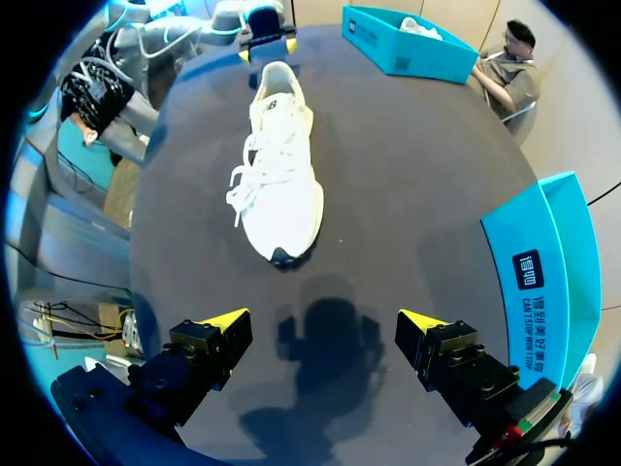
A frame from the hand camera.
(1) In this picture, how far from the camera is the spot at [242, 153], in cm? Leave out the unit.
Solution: 31.0
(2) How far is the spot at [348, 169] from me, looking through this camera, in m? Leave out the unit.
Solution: 0.297
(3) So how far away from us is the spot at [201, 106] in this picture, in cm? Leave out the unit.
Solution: 36.1
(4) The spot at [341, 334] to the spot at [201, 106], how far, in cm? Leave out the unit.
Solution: 57.1
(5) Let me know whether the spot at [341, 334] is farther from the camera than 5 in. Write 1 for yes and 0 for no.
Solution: 1
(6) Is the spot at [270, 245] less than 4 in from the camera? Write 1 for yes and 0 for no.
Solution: 0
